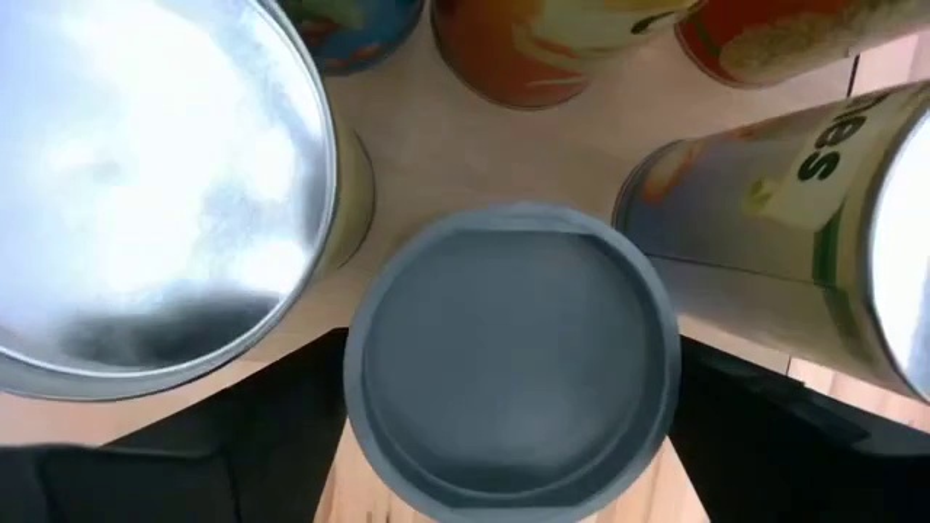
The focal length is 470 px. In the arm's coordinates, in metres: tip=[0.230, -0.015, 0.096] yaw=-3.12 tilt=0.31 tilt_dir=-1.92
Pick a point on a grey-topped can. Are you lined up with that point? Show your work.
Grey-topped can: at (518, 356)
Spot straight below the gripper: (506, 344)
Error right in the picture ≈ 0.000 m
Error up in the picture ≈ 0.000 m
Picture right, in the arm's axes = (cos(yaw), sin(yaw)) = (cos(-3.12), sin(-3.12)) = (-1.000, -0.022)
Picture up, in the arm's axes = (-sin(yaw), cos(yaw)) = (0.022, -1.000)
Move = error right * picture right + error up * picture up = 0.000 * (-1.000, -0.022) + 0.000 * (0.022, -1.000) = (0.000, 0.000) m
Target = tip + move = (0.230, -0.015) + (0.000, 0.000) = (0.230, -0.015) m
Length of the move = sqrt(0.000^2 + 0.000^2) = 0.000 m
Lined up (within 0.02 m)? 0.000 < 0.02, so yes
